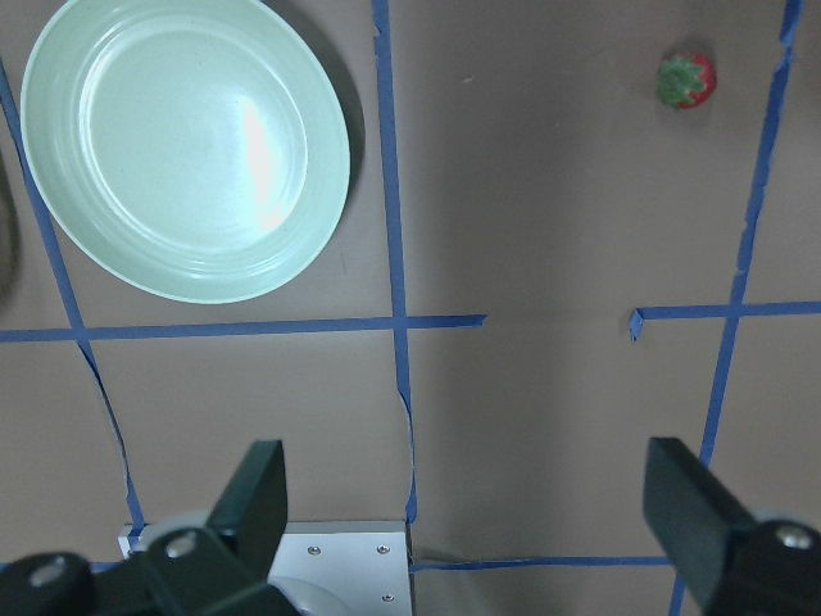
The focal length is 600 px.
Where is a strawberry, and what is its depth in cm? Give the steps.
Pixel: (688, 71)
Edge pixels: (686, 51), (686, 108)
Size in the image = 108 − 51 = 57 px
True size ≈ 3.1 cm
Depth = focal length × true size ÷ size in the image = 600 × 3.1 ÷ 57 = 32.6 cm
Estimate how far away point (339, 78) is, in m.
0.365
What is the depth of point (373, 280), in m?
0.421
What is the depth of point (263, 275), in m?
0.403
